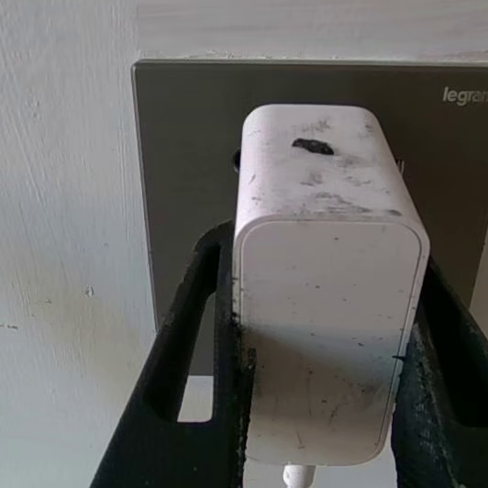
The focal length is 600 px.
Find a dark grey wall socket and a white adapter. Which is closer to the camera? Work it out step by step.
Dark grey wall socket: at (442, 105), depth: about 14.7 cm
White adapter: at (332, 238), depth: about 9.3 cm
Compare the depths: 9.3 < 14.7
Closer to the camera: white adapter
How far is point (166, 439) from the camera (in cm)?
7.8
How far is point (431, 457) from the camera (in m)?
0.081
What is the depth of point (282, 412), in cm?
11.2
